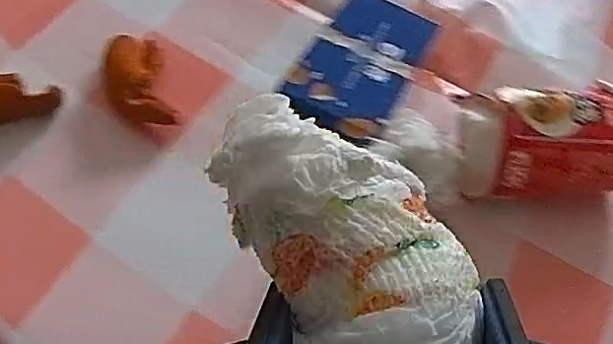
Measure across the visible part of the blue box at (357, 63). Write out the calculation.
True size: about 5.4 cm
Endpoints: (315, 39), (403, 89)
Apparent size = sqrt((403 - 315)^2 + (89 - 39)^2) = 101 px
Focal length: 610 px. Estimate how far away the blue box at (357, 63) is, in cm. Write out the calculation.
Distance from the camera = focal length * true size / apparent size = 610 * 5.4 / 101 = 32.6 cm
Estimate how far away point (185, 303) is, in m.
0.248
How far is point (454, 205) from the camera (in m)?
0.303
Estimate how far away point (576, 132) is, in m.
0.289
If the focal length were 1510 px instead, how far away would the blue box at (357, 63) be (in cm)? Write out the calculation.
Distance from the camera = focal length * true size / apparent size = 1510 * 5.4 / 101 = 80.7 cm
